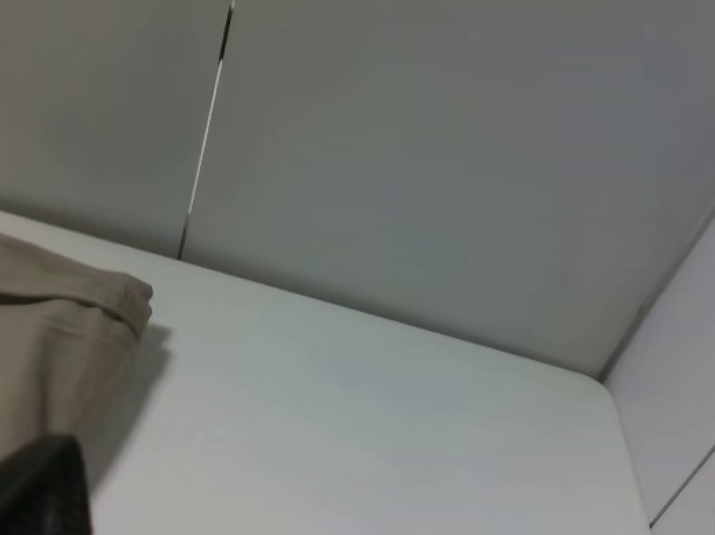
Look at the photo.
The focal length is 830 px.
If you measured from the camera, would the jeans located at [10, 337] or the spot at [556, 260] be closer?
the jeans located at [10, 337]
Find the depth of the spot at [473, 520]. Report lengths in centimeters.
57.6 cm
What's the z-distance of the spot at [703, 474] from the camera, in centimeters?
57.8 cm
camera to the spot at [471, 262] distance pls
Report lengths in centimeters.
70.2 cm
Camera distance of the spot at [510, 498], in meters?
0.601 m
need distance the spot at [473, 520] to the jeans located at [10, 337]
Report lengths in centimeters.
32.3 cm
